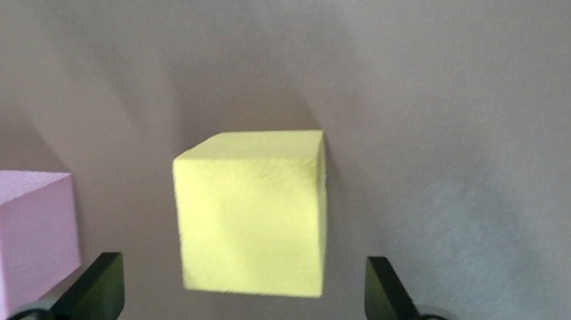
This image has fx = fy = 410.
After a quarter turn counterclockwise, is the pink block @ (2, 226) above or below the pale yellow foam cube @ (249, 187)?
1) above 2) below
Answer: 2
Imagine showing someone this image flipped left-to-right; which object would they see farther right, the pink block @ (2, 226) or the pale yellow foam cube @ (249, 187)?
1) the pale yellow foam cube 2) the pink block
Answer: 2
